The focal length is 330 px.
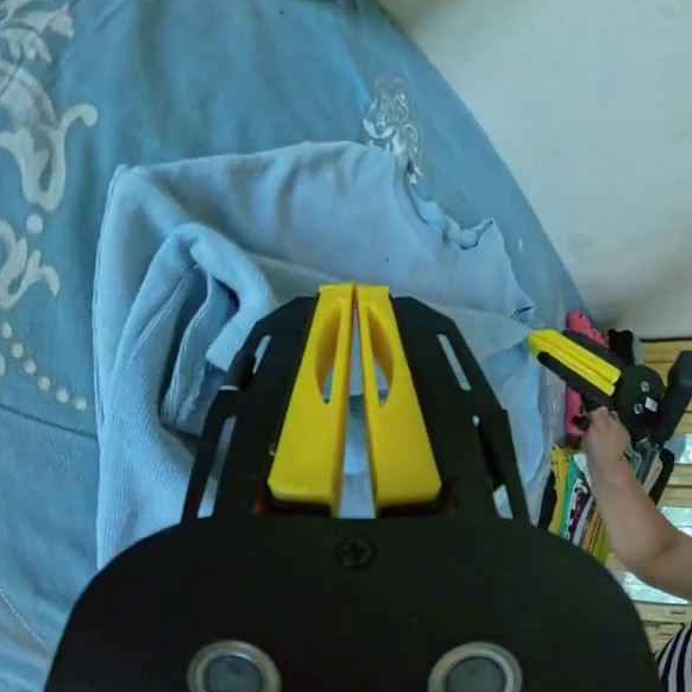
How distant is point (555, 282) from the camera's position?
3.342 feet

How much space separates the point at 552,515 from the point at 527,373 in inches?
26.79

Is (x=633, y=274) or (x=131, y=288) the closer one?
(x=131, y=288)

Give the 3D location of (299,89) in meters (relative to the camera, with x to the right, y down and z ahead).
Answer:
(-0.059, -0.299, 0.315)

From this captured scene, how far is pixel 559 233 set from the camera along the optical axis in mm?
982

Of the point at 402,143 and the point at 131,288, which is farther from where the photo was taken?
the point at 402,143

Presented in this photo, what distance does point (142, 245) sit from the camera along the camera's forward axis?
211 mm

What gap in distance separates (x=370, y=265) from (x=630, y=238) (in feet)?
3.691

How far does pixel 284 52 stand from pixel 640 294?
1.820 m

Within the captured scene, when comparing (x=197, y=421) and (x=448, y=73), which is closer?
(x=197, y=421)

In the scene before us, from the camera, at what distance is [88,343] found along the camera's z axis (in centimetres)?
21.5

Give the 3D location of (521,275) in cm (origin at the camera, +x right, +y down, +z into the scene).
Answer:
(44.5, -17.0, 75.8)

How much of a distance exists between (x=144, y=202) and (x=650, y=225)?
1335mm

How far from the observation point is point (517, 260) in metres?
0.742

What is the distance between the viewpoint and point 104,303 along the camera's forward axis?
203 millimetres

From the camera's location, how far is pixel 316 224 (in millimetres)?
345

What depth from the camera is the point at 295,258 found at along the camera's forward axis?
1.079ft

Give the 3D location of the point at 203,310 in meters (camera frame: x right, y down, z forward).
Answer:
(-0.102, -0.023, 0.225)

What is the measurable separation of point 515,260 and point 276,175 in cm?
64.9

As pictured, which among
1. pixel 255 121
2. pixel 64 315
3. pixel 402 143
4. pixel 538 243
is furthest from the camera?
pixel 538 243

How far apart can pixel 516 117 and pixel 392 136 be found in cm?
42.1

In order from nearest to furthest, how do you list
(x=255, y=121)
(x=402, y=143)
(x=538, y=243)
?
(x=255, y=121), (x=402, y=143), (x=538, y=243)

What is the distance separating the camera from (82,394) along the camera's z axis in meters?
0.214
